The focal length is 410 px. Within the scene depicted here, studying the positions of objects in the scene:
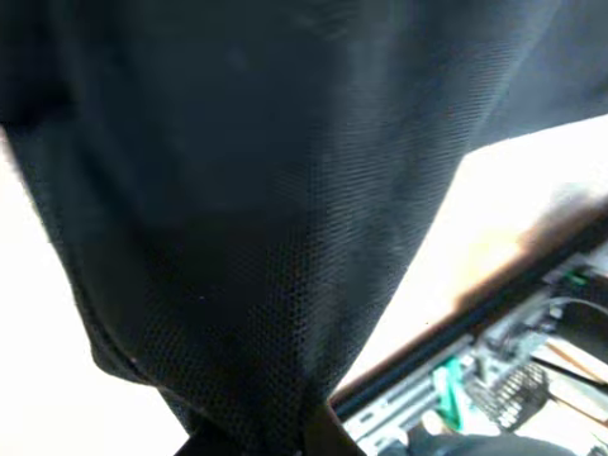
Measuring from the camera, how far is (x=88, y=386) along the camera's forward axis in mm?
218

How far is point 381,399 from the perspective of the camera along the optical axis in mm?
321

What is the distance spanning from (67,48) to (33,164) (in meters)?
0.050

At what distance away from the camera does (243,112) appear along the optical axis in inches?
7.57

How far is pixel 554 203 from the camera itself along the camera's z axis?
359mm

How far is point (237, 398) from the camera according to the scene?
0.070 m

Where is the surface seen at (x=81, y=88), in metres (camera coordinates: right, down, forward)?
(-0.094, -0.059, 0.166)

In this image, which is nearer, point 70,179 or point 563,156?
point 70,179

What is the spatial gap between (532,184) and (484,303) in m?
0.104

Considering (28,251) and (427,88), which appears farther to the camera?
(427,88)

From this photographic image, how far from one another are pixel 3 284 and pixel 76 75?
0.331 ft

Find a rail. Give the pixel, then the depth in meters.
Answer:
[390, 411], 0.330 meters

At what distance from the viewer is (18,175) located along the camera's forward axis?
0.165m

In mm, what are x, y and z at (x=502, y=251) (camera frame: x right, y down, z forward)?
(161, 19, 350)

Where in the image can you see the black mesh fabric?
(279, 255)

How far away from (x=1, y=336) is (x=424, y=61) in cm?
26.4

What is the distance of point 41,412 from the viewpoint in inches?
8.27

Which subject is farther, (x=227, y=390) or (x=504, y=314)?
(x=504, y=314)

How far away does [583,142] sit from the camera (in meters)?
0.345
